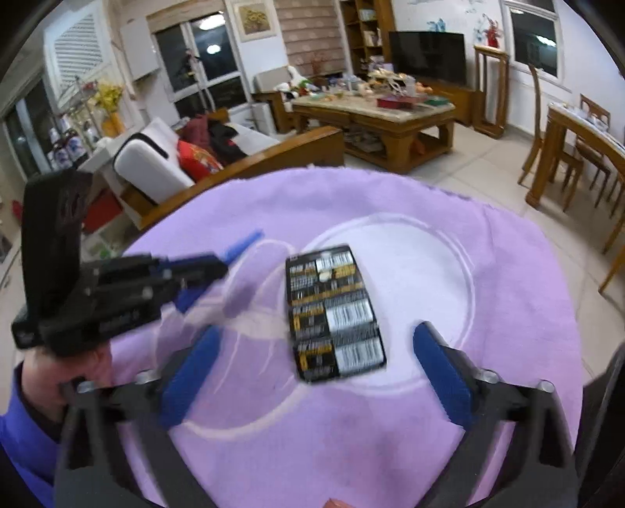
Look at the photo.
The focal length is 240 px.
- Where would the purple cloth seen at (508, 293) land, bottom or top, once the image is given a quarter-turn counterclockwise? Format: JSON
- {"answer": "top"}
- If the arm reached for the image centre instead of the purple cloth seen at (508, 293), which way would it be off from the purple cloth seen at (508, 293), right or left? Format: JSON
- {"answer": "left"}
